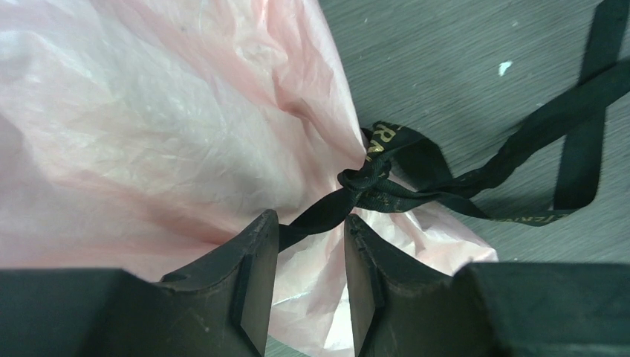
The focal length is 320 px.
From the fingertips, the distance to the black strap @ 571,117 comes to 20 centimeters.
